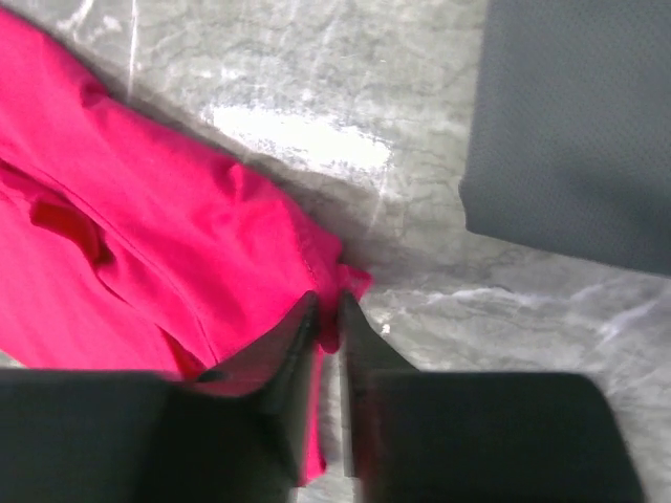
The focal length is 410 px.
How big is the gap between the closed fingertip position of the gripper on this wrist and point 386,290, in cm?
3.7

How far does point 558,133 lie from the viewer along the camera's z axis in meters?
0.109

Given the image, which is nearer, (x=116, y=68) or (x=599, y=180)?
(x=599, y=180)

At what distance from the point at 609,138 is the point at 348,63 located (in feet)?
0.269

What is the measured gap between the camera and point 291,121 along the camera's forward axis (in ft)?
0.514

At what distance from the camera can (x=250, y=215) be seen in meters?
0.165

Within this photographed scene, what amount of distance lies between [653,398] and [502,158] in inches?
4.39

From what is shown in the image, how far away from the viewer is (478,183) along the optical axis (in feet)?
0.421

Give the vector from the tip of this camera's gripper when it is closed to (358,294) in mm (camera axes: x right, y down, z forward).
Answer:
(11, 0, 20)

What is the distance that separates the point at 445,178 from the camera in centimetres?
14.4

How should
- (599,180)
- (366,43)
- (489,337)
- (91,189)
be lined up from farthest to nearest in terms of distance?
1. (91,189)
2. (489,337)
3. (366,43)
4. (599,180)

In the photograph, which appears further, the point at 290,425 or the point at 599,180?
the point at 599,180

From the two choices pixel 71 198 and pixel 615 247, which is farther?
pixel 71 198

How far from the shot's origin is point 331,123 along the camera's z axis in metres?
0.151

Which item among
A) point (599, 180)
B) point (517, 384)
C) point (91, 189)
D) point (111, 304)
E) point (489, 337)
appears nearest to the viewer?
point (517, 384)

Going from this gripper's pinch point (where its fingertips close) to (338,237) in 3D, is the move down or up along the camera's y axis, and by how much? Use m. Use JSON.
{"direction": "up", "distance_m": 0.023}

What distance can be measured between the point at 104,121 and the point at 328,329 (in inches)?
5.15

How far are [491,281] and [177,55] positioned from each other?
0.152 metres

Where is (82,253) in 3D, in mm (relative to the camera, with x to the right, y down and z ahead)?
(-137, 2, 215)

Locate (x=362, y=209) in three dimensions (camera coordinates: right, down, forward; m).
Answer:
(0.007, -0.016, 0.163)

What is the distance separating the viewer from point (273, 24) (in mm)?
142

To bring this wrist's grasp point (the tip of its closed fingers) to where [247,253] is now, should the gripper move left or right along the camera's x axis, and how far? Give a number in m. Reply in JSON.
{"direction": "left", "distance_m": 0.034}

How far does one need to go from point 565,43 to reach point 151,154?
0.153m

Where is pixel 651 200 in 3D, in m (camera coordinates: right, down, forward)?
(0.081, -0.013, 0.108)

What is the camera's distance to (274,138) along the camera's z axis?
164mm

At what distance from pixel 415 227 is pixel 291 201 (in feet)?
0.163

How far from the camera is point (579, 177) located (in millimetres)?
113
